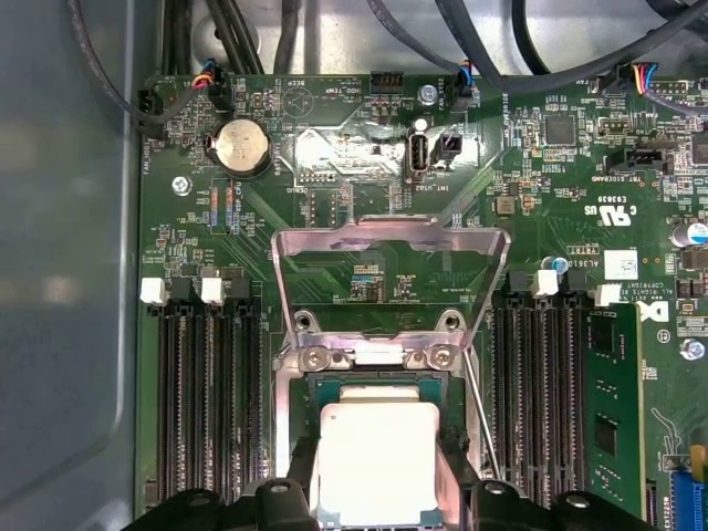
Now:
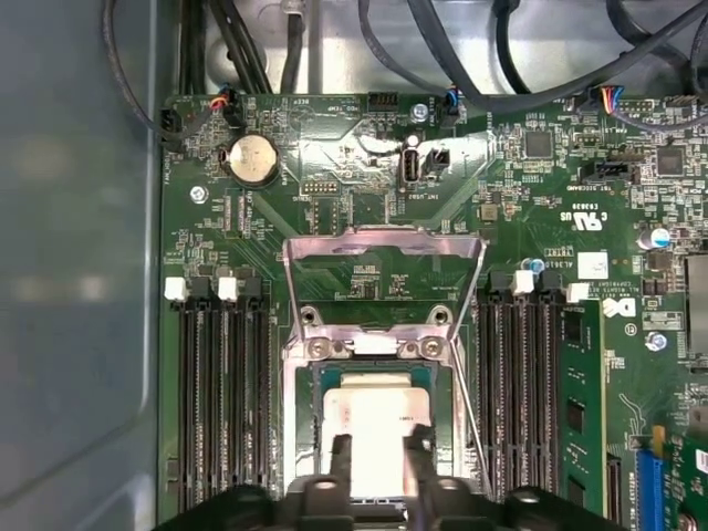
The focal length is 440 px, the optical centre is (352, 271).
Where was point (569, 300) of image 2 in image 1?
[598, 303]
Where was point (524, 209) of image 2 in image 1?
[545, 202]
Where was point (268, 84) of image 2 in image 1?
[260, 66]
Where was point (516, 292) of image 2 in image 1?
[537, 294]
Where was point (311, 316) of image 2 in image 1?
[307, 322]
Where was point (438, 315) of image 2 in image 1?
[449, 321]
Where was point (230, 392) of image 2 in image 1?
[216, 406]
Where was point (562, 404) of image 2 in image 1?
[589, 420]
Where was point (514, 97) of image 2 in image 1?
[534, 78]
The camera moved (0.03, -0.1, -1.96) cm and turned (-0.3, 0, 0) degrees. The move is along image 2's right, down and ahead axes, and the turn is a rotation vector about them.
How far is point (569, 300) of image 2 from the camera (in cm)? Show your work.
Same point in image 1: (598, 303)
Lens distortion: small
Without the rotation = (598, 303) rotated by (0.3, 0, 0) degrees = (598, 301)
Disparity in x = 598 − 569 = 29 px
Pixels from centre = 598 − 352 = 246 px
Depth = (focal length × move right − pixels from centre × move ahead) ÷ disparity = (440 × 0.03 − 246 × (-1.96)) ÷ 29 = (13.2 − (-482.16)) ÷ 29 = 495.36 ÷ 29 = 17.1 cm
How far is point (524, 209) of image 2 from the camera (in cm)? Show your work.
Same point in image 1: (545, 202)
Lens distortion: small
Without the rotation = (545, 202) rotated by (0.3, 0, 0) degrees = (545, 200)
Disparity in x = 545 − 524 = 21 px
Pixels from centre = 545 − 352 = 193 px
Depth = (focal length × move right − pixels from centre × move ahead) ÷ disparity = (440 × 0.03 − 193 × (-1.96)) ÷ 21 = (13.2 − (-378.28)) ÷ 21 = 391.48 ÷ 21 = 18.6 cm
